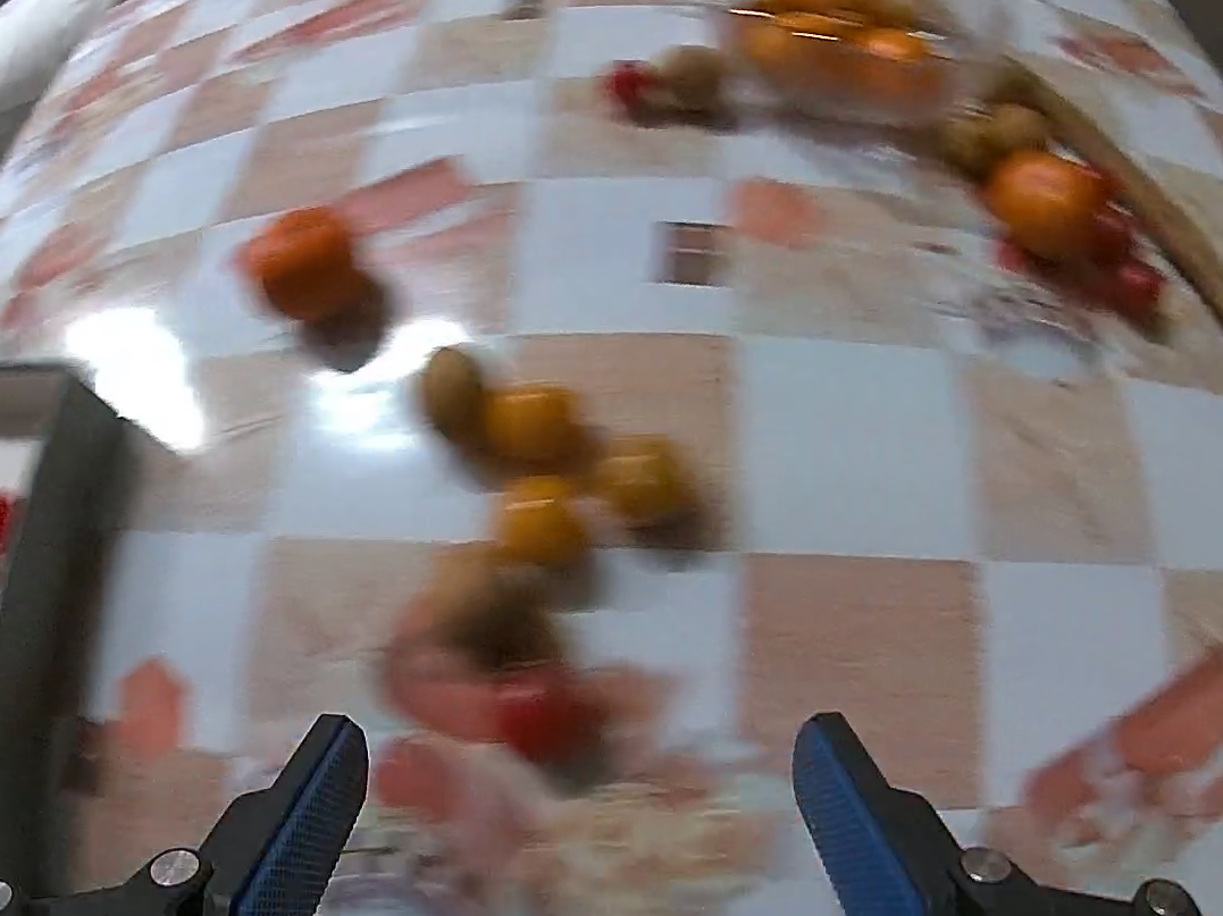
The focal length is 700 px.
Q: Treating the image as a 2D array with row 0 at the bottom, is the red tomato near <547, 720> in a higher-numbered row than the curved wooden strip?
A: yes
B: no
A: B
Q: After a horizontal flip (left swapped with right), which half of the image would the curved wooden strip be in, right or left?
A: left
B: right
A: A
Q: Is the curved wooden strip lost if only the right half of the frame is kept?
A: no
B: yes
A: A
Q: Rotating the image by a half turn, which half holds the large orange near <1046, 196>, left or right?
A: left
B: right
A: A
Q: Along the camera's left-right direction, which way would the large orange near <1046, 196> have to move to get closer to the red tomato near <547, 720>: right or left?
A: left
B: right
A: A
